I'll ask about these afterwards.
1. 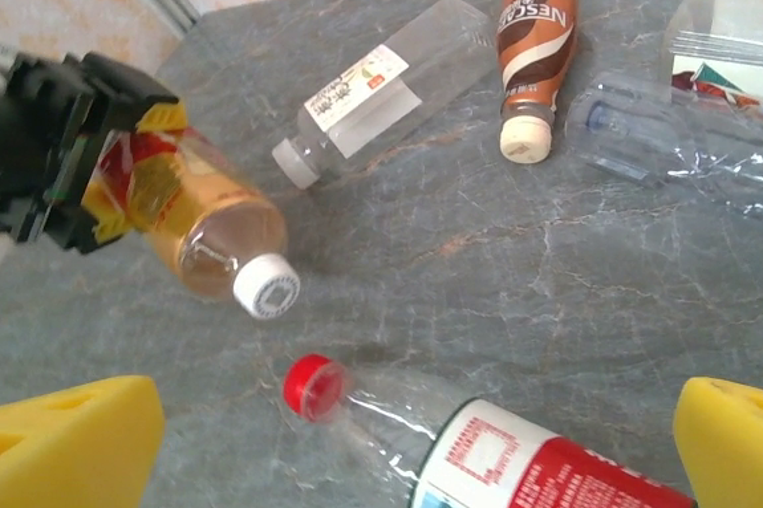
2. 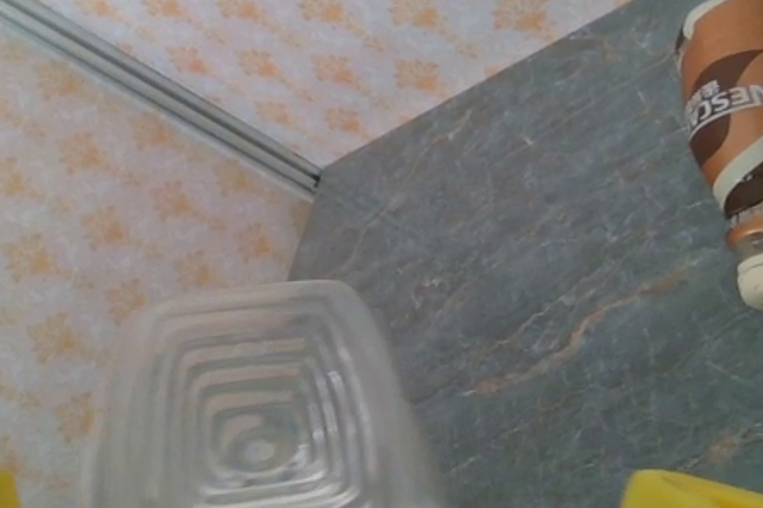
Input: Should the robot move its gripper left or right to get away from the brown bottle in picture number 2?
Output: left
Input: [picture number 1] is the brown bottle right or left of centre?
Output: right
